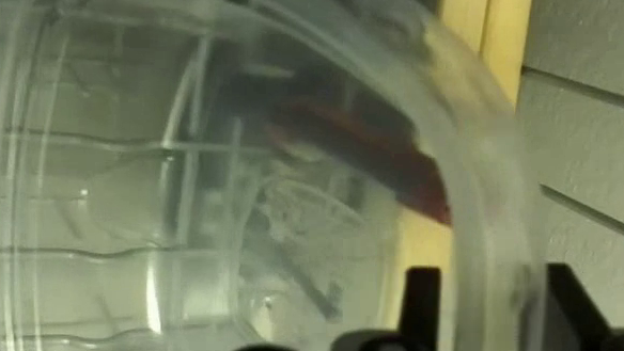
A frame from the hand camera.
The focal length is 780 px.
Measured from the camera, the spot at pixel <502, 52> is 0.295 m away.
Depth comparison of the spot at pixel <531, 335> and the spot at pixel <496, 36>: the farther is the spot at pixel <496, 36>.
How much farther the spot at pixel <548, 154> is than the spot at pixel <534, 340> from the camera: 0.315 m.
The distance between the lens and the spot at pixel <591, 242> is 0.426 m.
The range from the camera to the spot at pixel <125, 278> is 0.227 m.
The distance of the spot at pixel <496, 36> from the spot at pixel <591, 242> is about 0.183 m.
